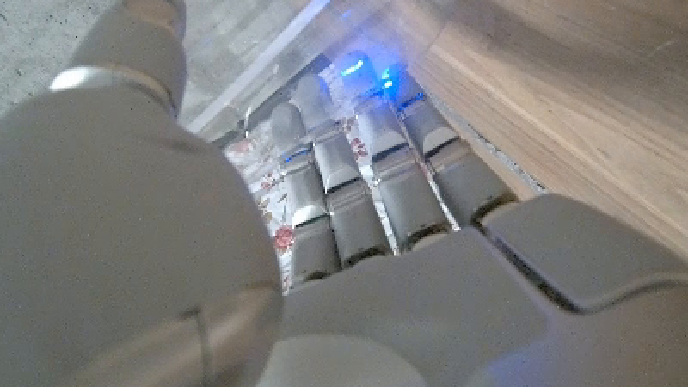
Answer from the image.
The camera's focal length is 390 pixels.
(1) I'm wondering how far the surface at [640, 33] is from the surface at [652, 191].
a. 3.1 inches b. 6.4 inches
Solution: a
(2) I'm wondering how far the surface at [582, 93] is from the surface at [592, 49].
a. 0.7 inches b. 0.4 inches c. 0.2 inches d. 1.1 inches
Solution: d
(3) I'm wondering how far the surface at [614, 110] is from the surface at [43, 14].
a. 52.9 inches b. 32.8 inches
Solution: b
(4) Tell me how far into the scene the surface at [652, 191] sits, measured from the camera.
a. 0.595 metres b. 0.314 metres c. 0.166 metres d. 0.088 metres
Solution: c
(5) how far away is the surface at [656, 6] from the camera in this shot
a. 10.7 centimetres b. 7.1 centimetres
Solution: a
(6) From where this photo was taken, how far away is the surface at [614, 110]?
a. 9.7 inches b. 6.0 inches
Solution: b
